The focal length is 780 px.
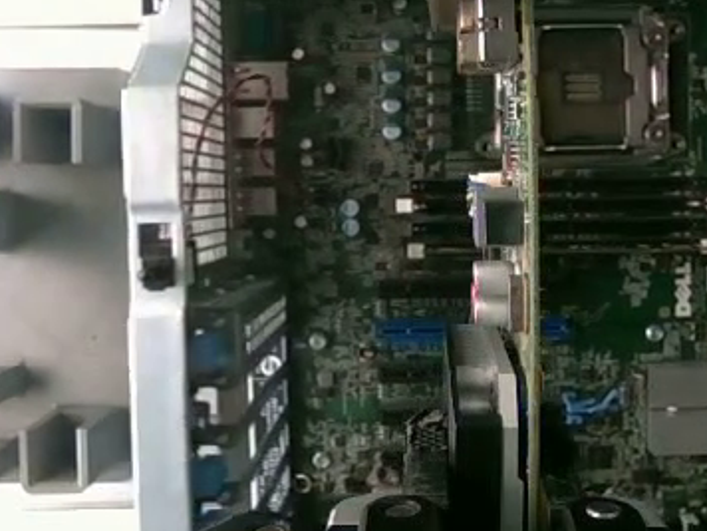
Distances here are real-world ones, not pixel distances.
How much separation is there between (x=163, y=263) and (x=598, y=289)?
0.221 metres

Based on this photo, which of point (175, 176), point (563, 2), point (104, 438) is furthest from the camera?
point (104, 438)

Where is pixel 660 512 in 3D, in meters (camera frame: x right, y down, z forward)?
(0.153, 0.123, 0.380)

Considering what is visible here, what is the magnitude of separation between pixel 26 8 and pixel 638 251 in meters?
0.329

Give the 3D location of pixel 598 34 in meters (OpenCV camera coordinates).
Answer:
(0.118, -0.111, 0.360)

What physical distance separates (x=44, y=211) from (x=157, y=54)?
198 mm

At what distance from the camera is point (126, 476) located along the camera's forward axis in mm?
417

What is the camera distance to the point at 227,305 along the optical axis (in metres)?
0.285

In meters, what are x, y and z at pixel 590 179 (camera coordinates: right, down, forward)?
(0.115, -0.041, 0.366)

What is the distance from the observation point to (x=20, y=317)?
0.419 m

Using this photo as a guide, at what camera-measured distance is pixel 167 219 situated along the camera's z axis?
9.37 inches

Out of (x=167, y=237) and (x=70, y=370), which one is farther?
(x=70, y=370)

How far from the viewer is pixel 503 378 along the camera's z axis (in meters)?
0.134

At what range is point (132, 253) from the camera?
9.46 inches

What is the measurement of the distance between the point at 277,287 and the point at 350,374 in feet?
0.205

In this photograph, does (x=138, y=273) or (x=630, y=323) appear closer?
(x=138, y=273)

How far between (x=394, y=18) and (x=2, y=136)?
8.08 inches

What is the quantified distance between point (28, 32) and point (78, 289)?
5.20 inches

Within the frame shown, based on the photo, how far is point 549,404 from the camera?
38.1cm

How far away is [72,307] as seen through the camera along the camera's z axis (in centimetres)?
41.7

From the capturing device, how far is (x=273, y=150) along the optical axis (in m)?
0.369

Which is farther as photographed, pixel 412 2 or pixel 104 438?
pixel 104 438

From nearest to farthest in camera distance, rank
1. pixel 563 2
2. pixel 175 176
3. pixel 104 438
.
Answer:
pixel 175 176 → pixel 563 2 → pixel 104 438
